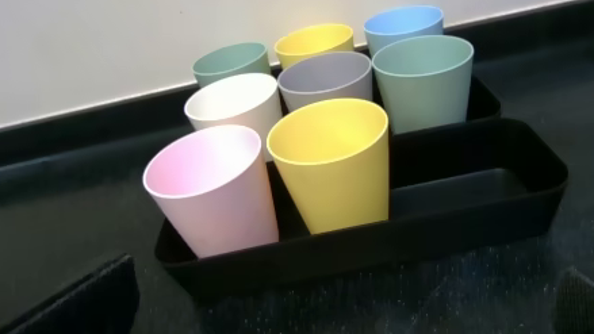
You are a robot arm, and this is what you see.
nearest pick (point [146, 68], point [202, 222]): Point [202, 222].
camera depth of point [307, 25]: 49.6 cm.
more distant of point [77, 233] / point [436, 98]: Point [77, 233].
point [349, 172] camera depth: 25.0 cm.
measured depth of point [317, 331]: 26.0 cm.
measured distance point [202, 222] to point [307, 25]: 31.3 cm.
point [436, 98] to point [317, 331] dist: 19.0 cm.
